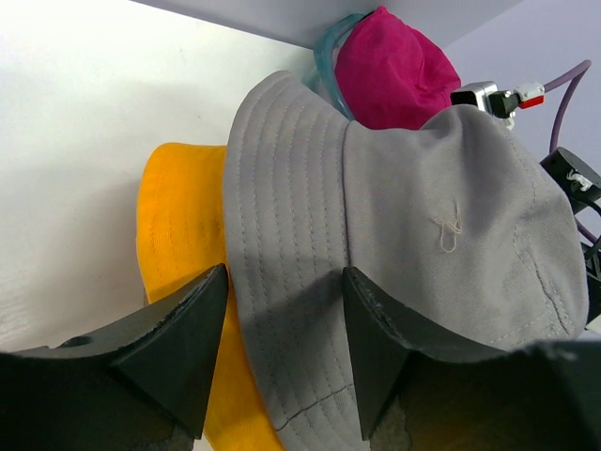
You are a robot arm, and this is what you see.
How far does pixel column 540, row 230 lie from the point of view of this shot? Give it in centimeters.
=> 15.5 cm.
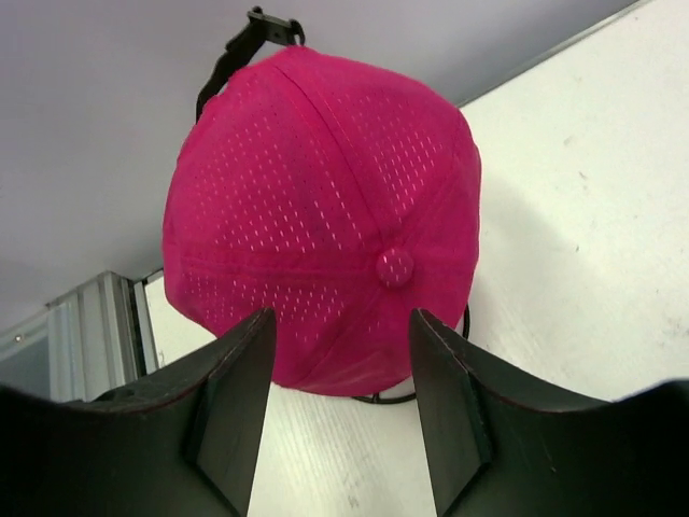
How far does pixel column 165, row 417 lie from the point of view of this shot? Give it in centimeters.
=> 6.2 cm.
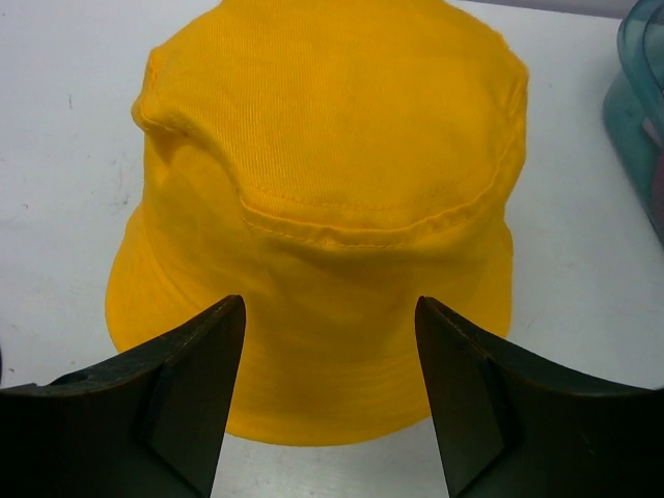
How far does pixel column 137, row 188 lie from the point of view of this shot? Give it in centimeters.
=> 37.9 cm.
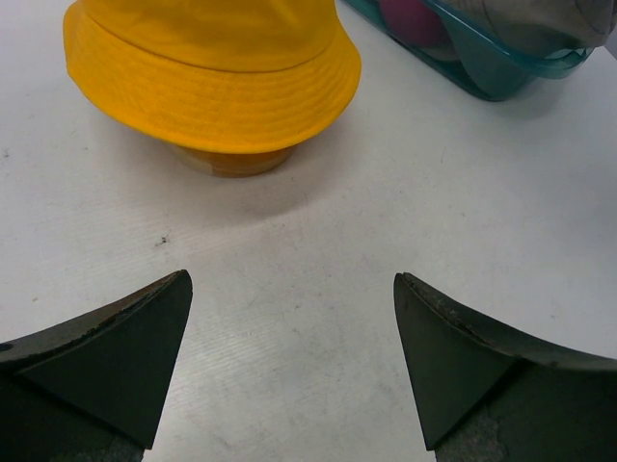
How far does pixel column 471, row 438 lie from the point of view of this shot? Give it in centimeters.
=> 8.0 cm.
